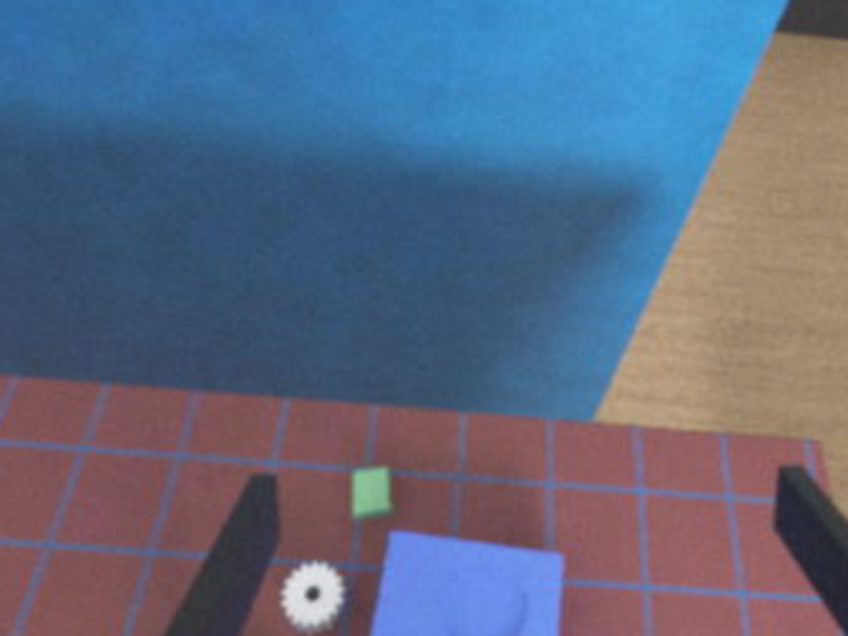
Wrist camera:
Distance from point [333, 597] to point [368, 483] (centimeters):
6
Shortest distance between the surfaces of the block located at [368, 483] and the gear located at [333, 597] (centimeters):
3
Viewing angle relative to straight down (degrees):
31
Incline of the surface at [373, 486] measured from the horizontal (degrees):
1
